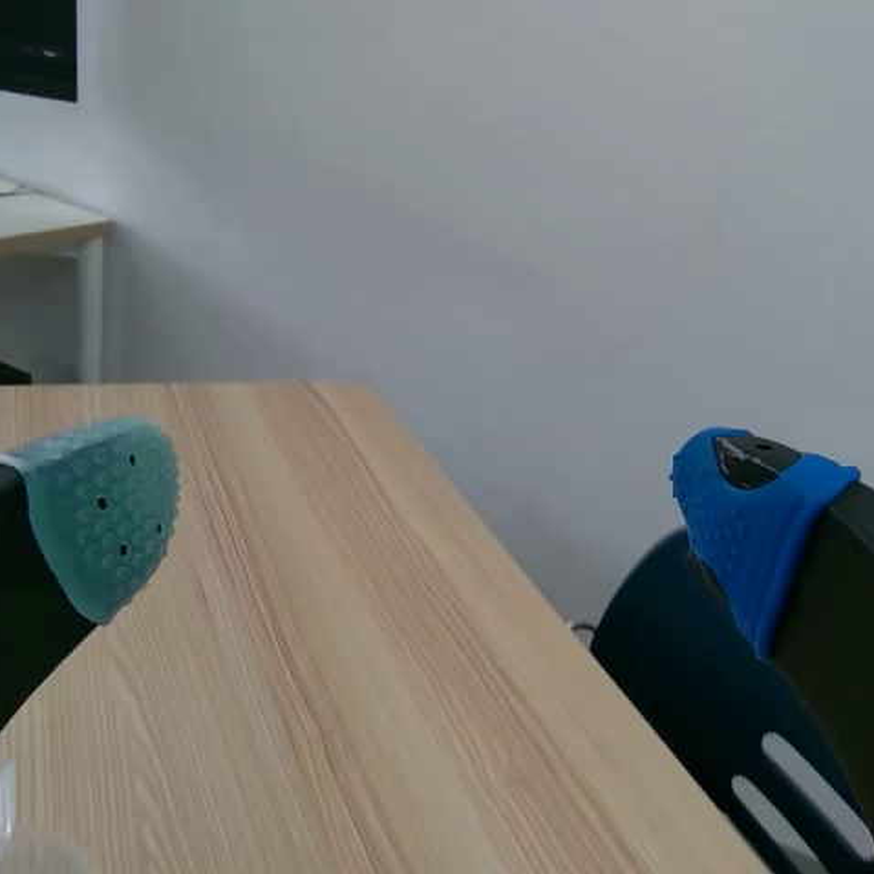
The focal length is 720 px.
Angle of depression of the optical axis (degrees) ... 29
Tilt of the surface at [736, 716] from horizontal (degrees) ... 80
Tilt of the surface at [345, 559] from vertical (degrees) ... 90
